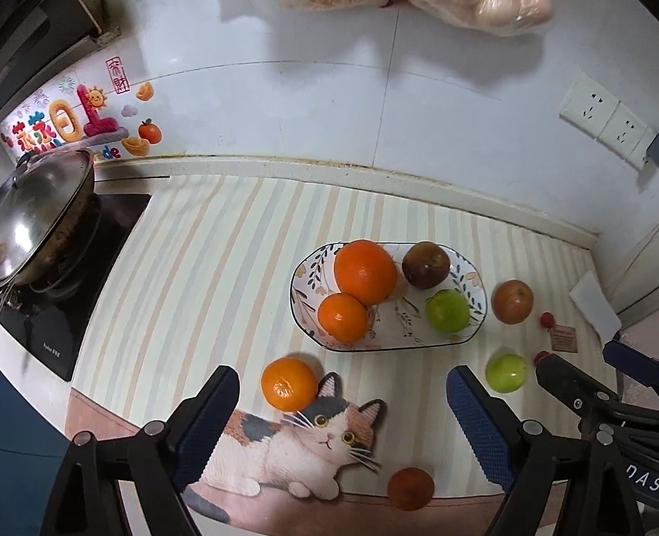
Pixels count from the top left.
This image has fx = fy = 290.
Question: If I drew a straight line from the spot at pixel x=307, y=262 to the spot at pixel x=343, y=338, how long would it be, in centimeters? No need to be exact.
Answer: about 13 cm

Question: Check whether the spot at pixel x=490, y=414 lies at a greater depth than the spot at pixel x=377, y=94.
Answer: no

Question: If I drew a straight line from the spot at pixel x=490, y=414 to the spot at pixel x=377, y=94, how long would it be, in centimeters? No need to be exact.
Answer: about 41 cm

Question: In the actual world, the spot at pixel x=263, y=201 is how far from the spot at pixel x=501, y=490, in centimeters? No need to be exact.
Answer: about 60 cm

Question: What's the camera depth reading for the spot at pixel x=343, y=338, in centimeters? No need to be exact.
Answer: about 32 cm

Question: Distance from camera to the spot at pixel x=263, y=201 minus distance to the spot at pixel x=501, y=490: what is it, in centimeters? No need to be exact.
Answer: about 24 cm

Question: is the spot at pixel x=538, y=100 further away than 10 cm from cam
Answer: yes

